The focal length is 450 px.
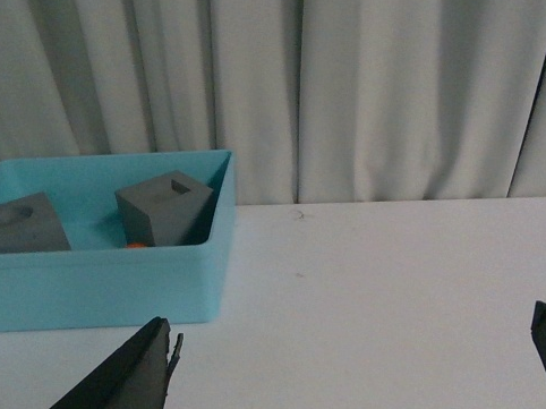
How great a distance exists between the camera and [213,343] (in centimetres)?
46.6

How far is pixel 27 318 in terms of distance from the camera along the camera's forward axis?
0.48 meters

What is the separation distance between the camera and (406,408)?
0.38m

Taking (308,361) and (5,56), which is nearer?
(308,361)

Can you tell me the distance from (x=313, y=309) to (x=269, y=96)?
29.5 cm

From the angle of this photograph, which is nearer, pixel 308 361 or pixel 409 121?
pixel 308 361

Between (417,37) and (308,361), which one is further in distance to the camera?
(417,37)

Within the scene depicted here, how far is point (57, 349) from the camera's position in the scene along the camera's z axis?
46.8 centimetres

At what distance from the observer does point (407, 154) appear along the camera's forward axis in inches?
26.42

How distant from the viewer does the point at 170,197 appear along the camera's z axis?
568mm

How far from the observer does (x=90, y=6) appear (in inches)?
21.86

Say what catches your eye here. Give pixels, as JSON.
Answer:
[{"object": "box", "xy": [83, 283]}]

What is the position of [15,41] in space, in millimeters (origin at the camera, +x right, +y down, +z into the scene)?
(-326, -207, 593)

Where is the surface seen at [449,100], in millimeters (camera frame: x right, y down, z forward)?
(251, -148, 632)

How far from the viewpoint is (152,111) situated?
0.64m

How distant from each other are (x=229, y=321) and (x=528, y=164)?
0.51 metres

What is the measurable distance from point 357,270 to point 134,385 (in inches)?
19.87

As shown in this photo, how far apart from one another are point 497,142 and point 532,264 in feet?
0.64
